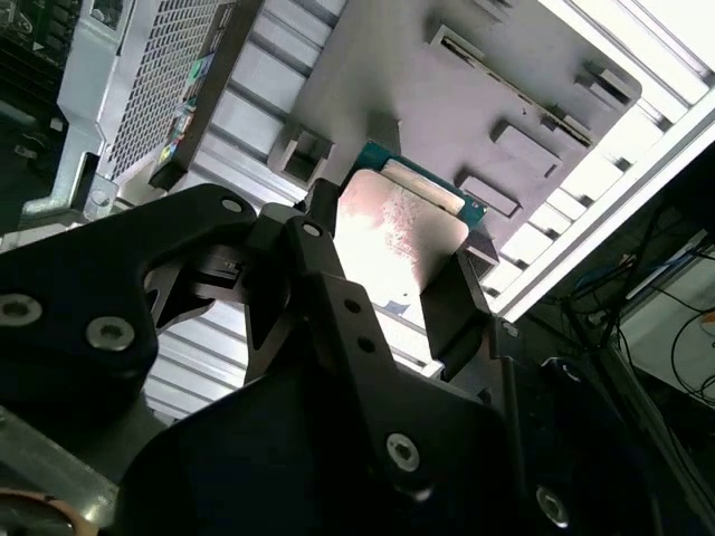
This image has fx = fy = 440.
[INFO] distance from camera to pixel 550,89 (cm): 33
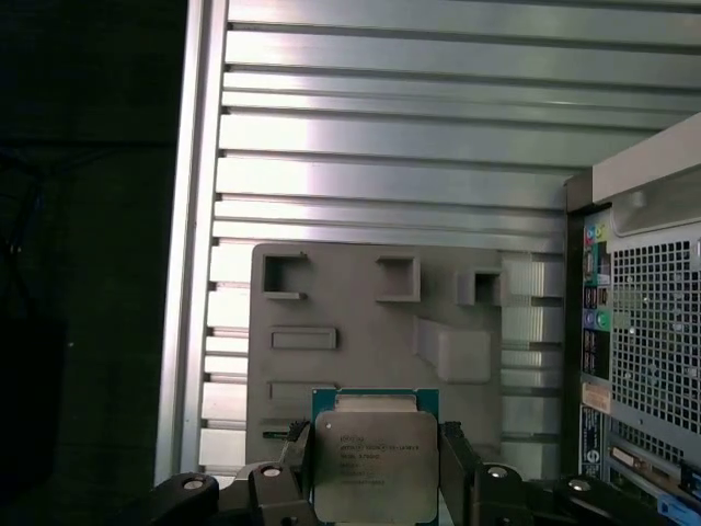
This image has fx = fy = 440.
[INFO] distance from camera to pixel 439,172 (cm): 39
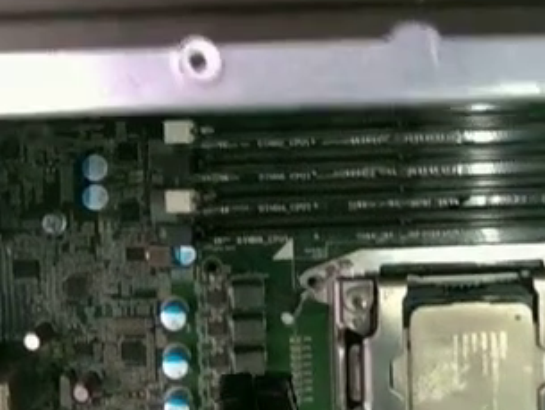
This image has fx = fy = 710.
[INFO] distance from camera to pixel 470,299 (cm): 23
